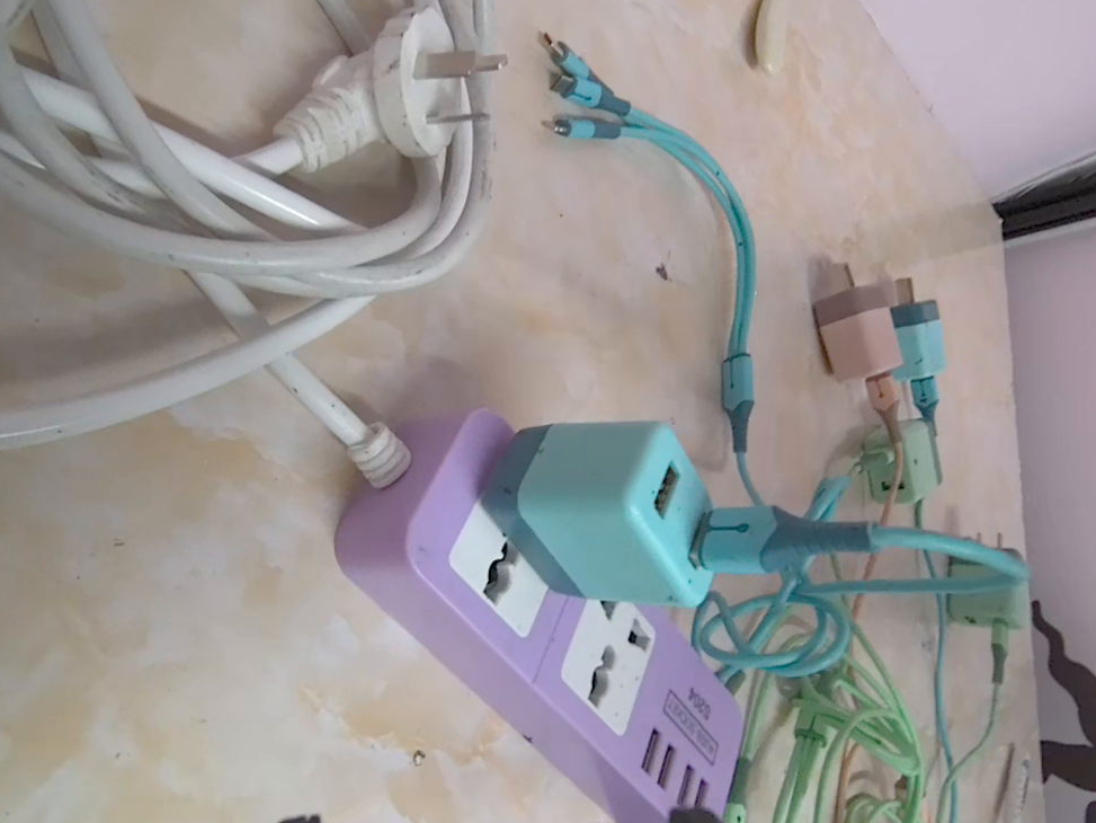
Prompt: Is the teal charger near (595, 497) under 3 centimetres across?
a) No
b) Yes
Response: a)

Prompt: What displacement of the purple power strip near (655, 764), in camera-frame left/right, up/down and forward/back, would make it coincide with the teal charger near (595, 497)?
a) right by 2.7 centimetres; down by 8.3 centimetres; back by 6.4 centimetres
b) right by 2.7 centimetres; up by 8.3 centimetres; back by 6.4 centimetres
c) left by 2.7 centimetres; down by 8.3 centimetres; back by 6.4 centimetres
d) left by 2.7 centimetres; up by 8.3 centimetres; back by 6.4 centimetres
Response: d)

